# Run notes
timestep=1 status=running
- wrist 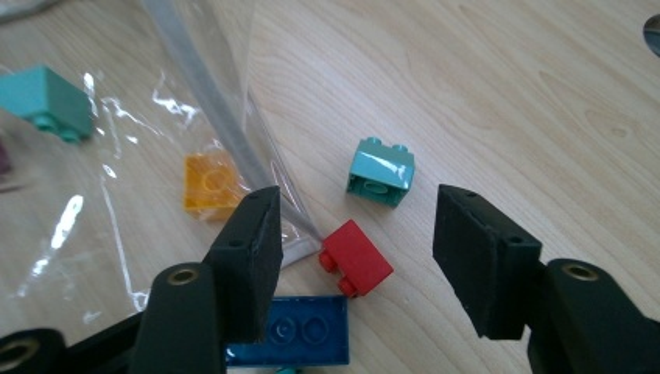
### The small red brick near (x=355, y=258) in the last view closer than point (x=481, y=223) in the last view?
No

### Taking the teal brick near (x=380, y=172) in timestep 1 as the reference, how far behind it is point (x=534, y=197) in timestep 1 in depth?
About 1.2 in

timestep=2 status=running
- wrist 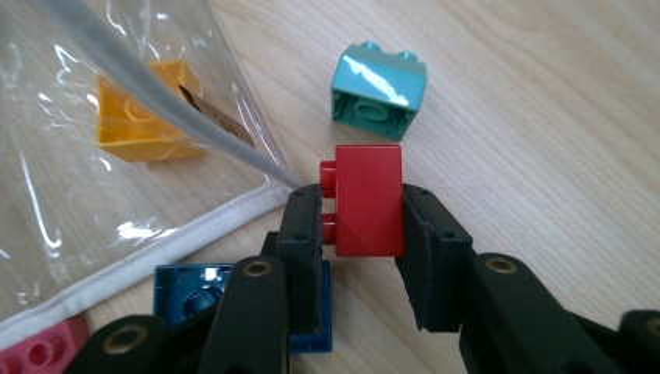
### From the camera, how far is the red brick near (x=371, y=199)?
About 3.7 in

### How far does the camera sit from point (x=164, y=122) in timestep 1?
About 8.4 in

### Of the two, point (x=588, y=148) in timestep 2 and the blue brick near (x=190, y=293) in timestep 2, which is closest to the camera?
The blue brick near (x=190, y=293) in timestep 2

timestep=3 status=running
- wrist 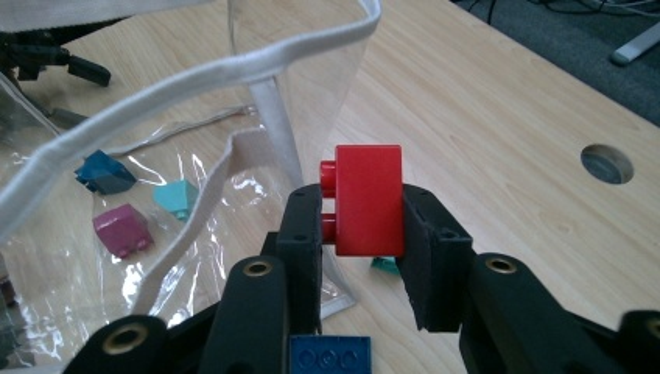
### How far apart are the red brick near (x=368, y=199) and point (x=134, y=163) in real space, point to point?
About 13.2 in

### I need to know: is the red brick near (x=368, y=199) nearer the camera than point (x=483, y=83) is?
Yes

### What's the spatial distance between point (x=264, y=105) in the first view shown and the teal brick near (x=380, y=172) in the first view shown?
About 3.7 in

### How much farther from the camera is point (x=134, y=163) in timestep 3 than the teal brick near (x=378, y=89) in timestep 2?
9.3 in

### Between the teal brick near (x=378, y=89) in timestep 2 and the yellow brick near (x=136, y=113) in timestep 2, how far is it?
About 3.5 in

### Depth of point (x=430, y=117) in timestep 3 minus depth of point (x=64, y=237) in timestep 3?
About 2.5 in

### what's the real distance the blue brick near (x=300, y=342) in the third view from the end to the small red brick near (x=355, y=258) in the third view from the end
About 2.0 in

